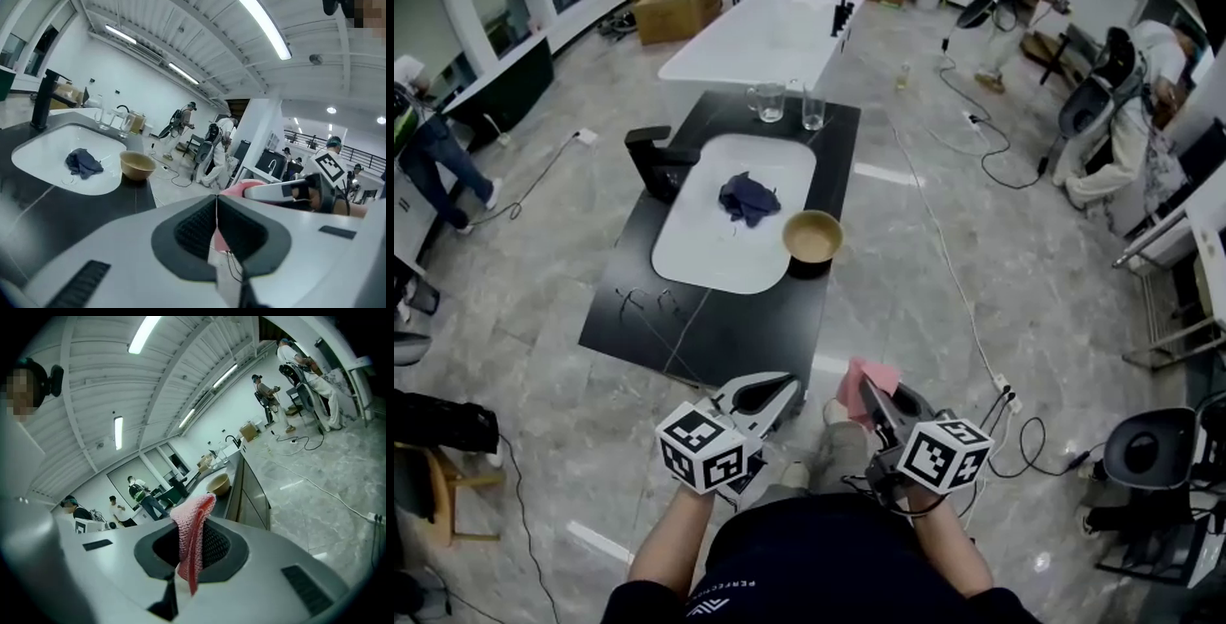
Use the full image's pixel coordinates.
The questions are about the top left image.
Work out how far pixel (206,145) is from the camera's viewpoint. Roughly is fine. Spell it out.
eight feet

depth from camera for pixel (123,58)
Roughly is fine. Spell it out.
ten feet

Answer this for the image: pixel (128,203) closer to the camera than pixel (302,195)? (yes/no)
no

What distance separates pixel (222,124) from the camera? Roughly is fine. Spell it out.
eight feet

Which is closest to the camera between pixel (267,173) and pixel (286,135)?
pixel (267,173)

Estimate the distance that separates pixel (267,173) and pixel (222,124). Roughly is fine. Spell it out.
five feet

